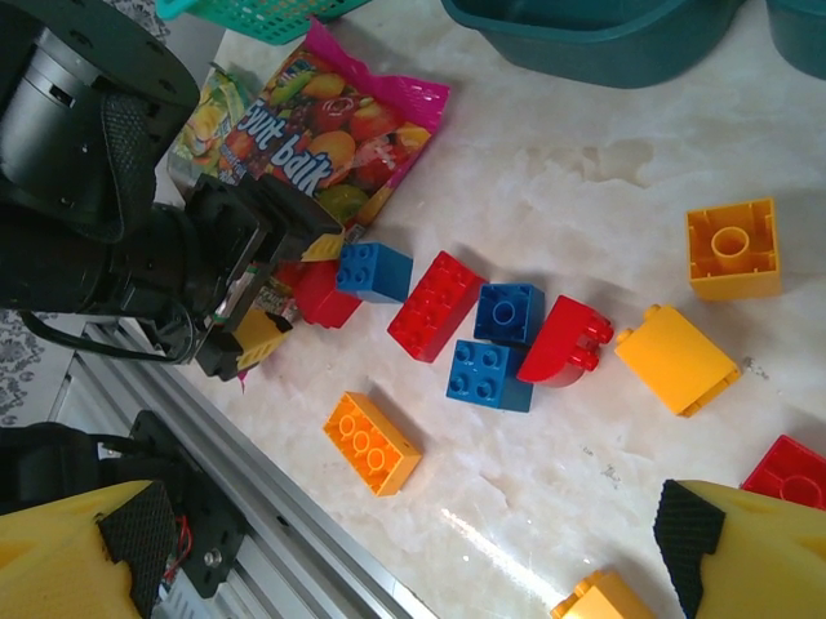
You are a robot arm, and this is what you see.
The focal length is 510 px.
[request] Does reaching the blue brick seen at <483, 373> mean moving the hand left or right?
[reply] right
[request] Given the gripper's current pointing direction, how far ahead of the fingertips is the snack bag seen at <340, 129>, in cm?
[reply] 31.6
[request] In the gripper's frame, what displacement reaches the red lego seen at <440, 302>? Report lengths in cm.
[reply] 1.7 to the right, 5.4 down, 21.1 forward
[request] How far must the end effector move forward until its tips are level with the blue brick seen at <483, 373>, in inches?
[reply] 6.0
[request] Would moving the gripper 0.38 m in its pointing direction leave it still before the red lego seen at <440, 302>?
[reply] no
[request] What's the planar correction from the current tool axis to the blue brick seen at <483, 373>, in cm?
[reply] 3.6 to the right, 6.8 down
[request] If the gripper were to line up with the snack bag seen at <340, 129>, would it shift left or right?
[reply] left
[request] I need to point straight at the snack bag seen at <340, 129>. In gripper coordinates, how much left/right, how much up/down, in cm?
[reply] 5.2 to the left, 3.4 up
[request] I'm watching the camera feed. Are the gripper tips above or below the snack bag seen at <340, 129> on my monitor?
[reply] below
